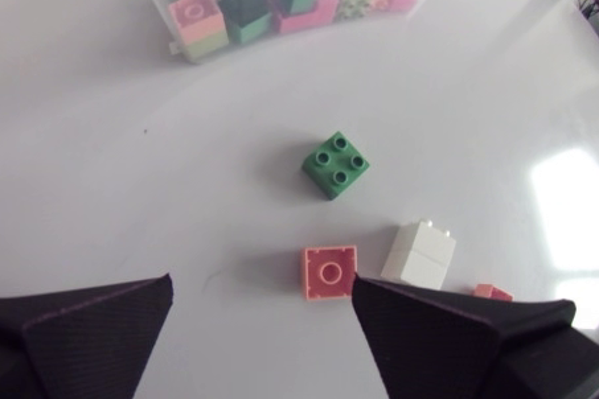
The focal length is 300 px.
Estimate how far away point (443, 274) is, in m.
0.161
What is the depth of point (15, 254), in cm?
19.2
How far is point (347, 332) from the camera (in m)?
0.185
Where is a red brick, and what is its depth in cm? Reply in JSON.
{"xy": [328, 271], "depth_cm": 17.4}
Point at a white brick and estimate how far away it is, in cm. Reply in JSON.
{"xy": [419, 260], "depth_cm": 16.2}
